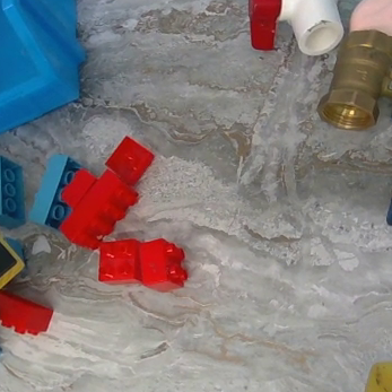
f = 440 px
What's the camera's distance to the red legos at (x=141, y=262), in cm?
31.3 cm

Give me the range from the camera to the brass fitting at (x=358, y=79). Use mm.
301 mm

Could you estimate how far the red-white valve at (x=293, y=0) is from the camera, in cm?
33.7 cm

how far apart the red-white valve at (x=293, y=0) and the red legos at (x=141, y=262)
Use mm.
220 mm

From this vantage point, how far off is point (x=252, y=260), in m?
0.318 m

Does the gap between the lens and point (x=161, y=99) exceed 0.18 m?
yes

